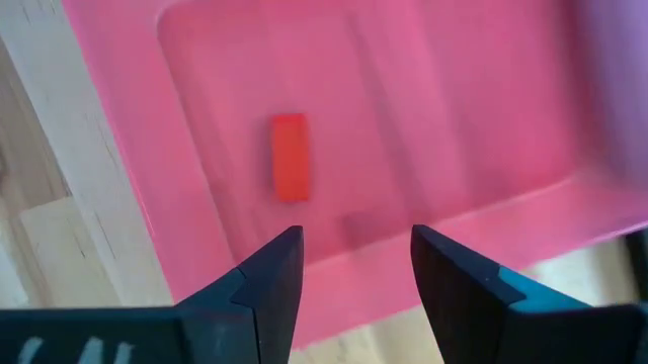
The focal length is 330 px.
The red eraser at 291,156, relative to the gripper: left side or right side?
Left
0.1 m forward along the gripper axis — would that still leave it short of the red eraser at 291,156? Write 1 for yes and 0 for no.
0
